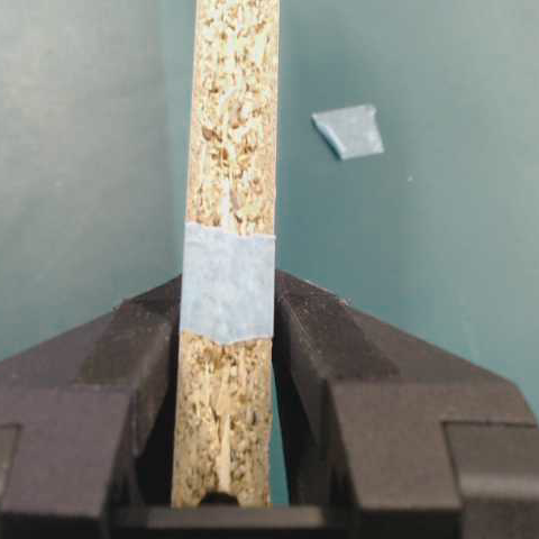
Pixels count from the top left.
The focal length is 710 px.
Input: How wide do my fingers need to spread to hold the loose blue tape scrap near x=350, y=130?
Output: approximately 0.7 inches
Input: Which of the teal worktop near x=6, y=146 and the wooden board near x=228, y=225 is at the greater distance from the camera?
Output: the teal worktop
Input: i need the depth for the loose blue tape scrap near x=350, y=130
Output: approximately 8.5 inches
